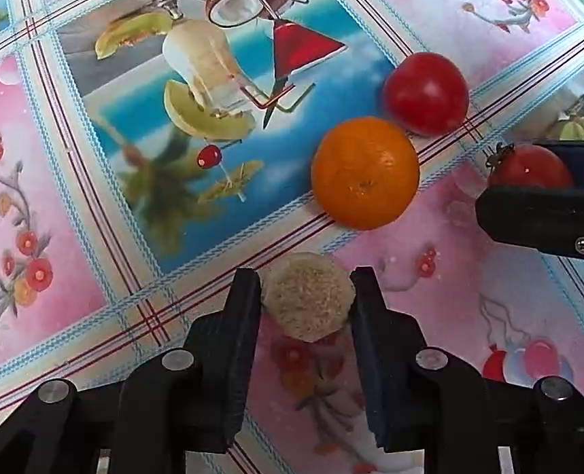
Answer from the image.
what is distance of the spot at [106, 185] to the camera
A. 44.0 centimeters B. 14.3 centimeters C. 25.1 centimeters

B

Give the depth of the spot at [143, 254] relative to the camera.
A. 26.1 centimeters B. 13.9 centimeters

B

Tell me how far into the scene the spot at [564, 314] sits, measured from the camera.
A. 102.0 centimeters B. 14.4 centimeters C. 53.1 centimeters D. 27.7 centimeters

B

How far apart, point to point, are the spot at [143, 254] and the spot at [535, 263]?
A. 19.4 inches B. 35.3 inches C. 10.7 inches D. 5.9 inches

D

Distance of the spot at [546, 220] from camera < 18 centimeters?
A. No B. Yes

B

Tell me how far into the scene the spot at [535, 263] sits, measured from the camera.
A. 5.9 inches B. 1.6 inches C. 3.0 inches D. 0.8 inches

A

